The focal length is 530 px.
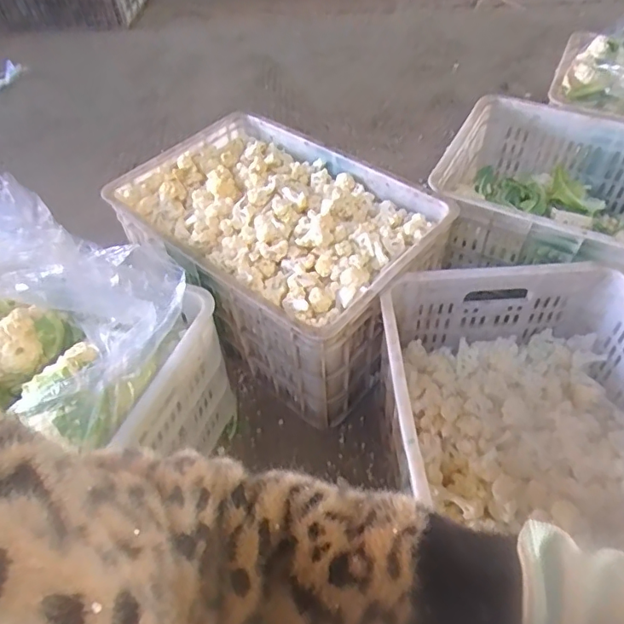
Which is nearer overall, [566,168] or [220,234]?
[220,234]

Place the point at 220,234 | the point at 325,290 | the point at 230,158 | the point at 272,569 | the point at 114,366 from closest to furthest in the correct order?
1. the point at 272,569
2. the point at 114,366
3. the point at 325,290
4. the point at 220,234
5. the point at 230,158

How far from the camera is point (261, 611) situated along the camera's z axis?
0.852 ft

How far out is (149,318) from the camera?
0.644 m

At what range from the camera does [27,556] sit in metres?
0.128

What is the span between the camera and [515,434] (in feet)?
2.376

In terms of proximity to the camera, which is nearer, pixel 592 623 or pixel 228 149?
pixel 592 623

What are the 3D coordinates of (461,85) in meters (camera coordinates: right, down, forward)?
(0.417, -0.631, 1.476)

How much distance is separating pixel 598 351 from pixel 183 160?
72.4 centimetres

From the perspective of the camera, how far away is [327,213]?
834 millimetres

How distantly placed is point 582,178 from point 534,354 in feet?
1.371

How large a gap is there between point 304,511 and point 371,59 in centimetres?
159.0

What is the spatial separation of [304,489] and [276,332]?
1.571ft

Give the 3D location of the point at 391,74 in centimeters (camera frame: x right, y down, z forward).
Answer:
(23.4, -69.8, 155.6)

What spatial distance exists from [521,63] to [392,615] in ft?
5.223

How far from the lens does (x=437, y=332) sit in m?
0.825

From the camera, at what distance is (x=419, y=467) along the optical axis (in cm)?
57.1

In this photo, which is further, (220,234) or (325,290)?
(220,234)

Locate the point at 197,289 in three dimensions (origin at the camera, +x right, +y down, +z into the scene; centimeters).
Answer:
(-15.9, -3.1, 73.2)

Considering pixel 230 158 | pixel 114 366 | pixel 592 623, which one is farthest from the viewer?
pixel 230 158

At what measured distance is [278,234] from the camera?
80.5cm

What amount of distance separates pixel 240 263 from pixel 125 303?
0.590 ft

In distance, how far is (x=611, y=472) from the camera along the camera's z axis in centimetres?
65.3
